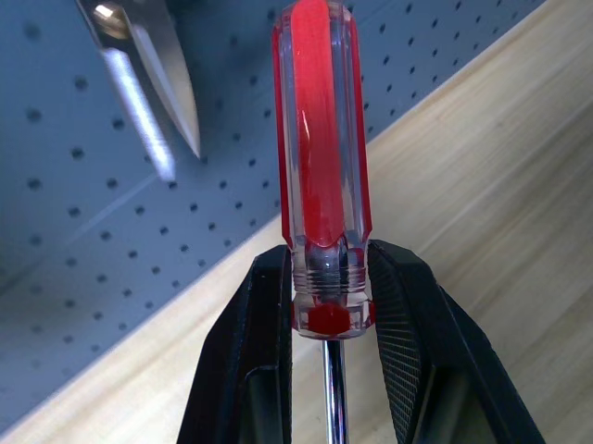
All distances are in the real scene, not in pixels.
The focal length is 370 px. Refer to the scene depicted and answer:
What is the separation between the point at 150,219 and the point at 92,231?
0.04 meters

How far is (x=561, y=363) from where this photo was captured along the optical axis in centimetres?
20.5

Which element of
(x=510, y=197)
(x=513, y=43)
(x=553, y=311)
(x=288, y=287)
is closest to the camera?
(x=288, y=287)

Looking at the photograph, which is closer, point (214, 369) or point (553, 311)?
point (214, 369)

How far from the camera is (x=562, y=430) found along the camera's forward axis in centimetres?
19.1

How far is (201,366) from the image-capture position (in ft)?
0.20

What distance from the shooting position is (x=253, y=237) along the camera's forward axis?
0.30 m

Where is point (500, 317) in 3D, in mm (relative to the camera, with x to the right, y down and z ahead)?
(129, 58, 226)

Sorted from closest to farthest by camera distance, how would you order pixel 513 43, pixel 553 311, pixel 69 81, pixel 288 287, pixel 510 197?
pixel 288 287, pixel 69 81, pixel 553 311, pixel 510 197, pixel 513 43

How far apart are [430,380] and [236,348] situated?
1.32 inches

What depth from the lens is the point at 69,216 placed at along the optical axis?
0.21m

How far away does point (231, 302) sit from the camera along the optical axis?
0.07 metres

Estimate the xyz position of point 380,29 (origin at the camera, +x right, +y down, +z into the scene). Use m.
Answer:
(0.063, -0.143, 0.262)

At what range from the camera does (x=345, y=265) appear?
3.81 inches

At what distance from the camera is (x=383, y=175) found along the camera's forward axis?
300 millimetres

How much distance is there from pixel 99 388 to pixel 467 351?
11.70 inches

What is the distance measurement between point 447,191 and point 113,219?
237 millimetres

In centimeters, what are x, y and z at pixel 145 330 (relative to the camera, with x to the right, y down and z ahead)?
(-11.8, 8.4, 28.9)

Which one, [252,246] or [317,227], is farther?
[252,246]

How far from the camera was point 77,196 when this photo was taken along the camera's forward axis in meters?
0.21

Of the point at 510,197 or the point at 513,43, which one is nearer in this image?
the point at 510,197

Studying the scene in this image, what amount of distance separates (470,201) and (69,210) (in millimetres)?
268

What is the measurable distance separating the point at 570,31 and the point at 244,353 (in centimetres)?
41.0
